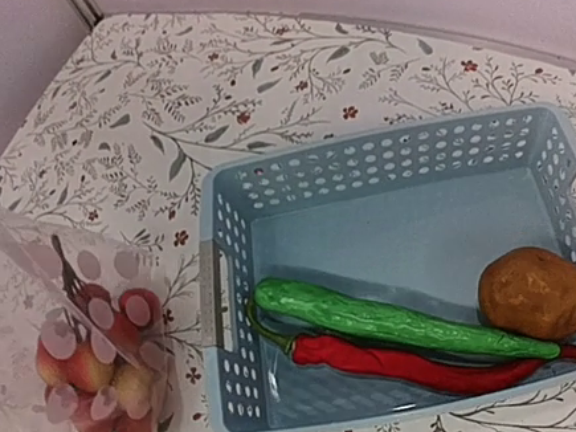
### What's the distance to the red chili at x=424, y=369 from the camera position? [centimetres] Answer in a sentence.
The depth is 30.4 centimetres.

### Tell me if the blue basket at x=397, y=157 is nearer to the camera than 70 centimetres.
Yes.

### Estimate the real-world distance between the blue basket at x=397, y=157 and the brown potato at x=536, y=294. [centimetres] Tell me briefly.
Roughly 15.5 centimetres in a straight line.

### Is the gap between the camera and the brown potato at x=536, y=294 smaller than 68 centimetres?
Yes.

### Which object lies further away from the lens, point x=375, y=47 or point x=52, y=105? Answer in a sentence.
Point x=52, y=105 is deeper.

